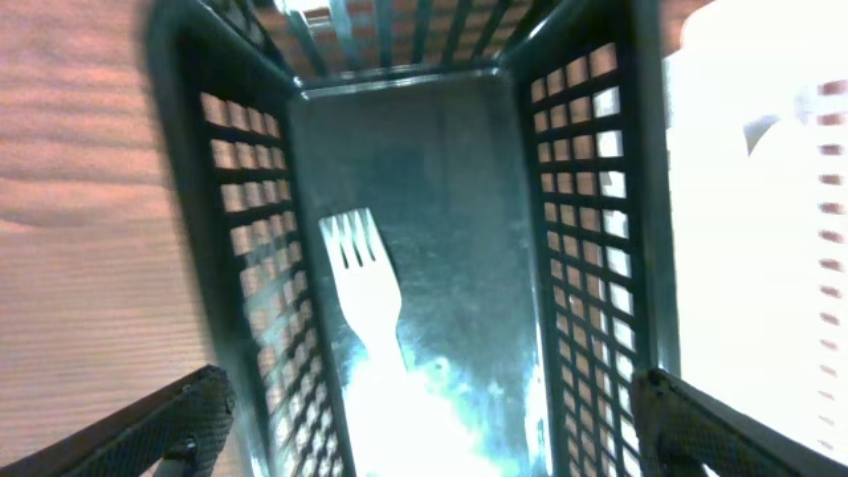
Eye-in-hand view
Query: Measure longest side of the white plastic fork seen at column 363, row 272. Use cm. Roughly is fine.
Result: 8 cm
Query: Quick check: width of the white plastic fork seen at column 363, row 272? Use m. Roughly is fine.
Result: 0.03 m
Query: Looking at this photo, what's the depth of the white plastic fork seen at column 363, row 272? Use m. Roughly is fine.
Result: 0.20 m
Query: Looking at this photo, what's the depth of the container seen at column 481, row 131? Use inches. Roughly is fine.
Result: 8 in
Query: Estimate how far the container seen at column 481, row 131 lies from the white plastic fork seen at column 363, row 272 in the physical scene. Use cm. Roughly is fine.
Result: 8 cm
